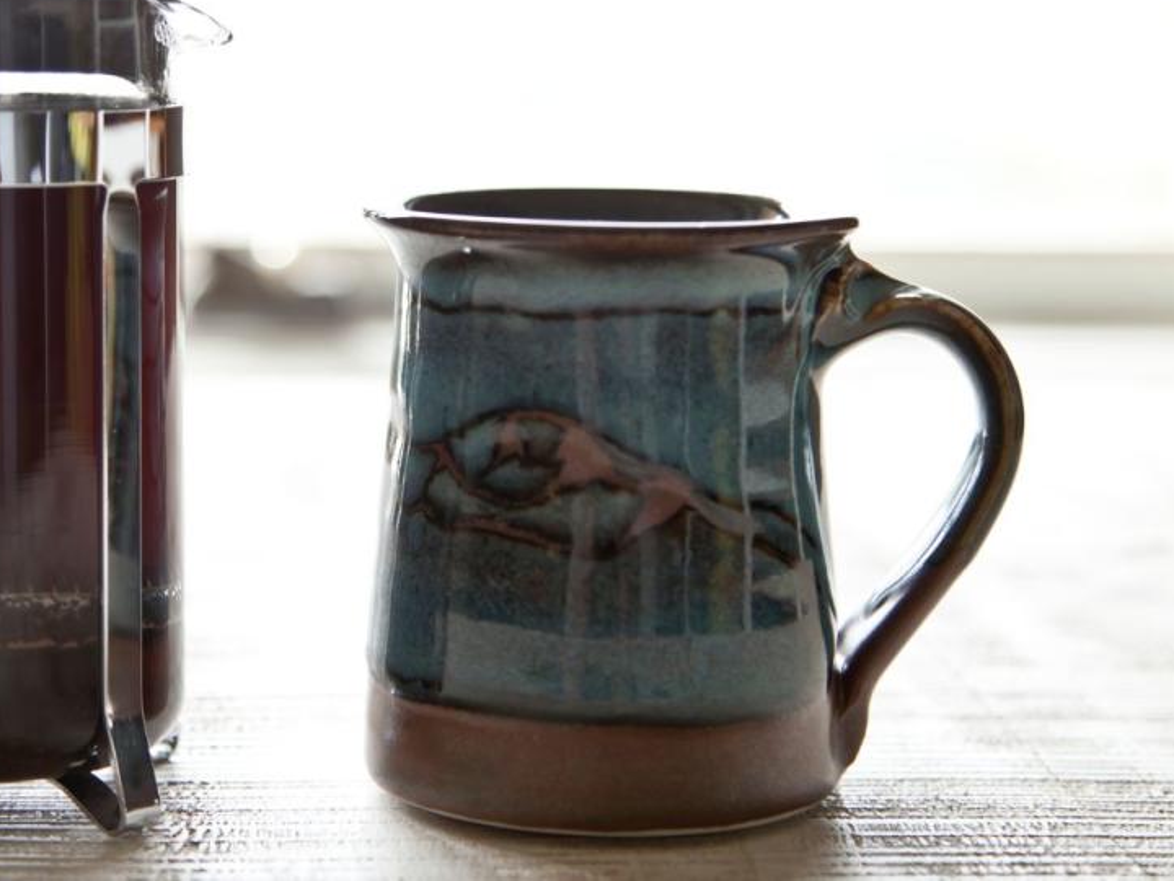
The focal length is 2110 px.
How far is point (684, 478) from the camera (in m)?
0.47
